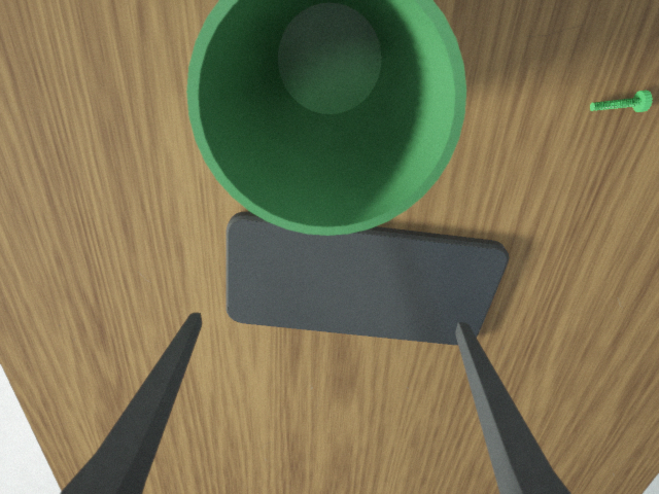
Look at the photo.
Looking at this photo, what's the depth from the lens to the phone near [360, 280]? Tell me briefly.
10.0 in or so.
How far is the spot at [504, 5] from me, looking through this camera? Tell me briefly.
Maybe 7.4 in.
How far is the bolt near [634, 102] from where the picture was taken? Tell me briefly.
7.9 in.
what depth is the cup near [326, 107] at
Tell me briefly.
The cup near [326, 107] sits about 8.1 in away.
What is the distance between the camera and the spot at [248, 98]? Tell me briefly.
Its depth is about 6.2 in.
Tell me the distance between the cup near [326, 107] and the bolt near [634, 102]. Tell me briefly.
Approximately 5.6 in.
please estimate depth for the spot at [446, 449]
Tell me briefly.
Close to 13.8 in.
